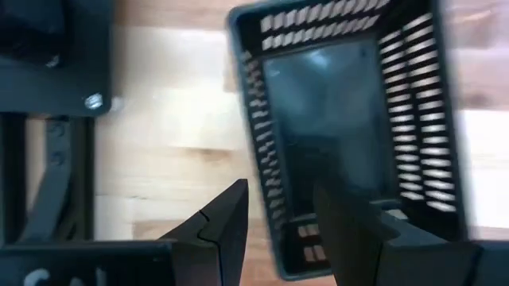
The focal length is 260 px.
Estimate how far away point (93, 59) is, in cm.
17.1
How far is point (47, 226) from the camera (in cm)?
17.1
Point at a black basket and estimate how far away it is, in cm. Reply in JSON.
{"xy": [342, 59], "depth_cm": 18.8}
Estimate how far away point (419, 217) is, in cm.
17.6
